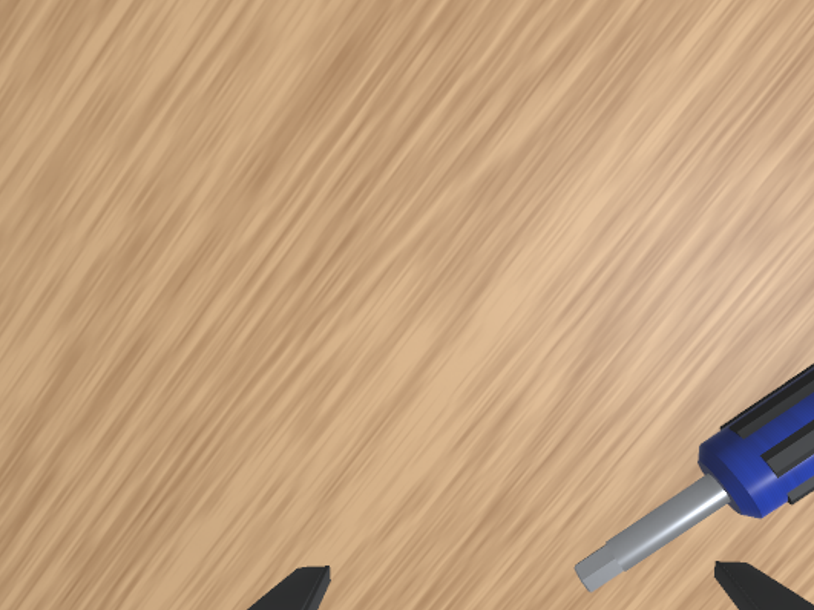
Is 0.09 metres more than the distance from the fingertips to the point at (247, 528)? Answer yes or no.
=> Yes.
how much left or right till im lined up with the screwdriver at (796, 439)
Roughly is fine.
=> 0.06 metres to the right.
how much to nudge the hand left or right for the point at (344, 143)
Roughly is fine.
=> 0.04 metres to the left.
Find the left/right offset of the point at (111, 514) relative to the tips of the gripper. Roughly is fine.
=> 0.10 metres to the left.
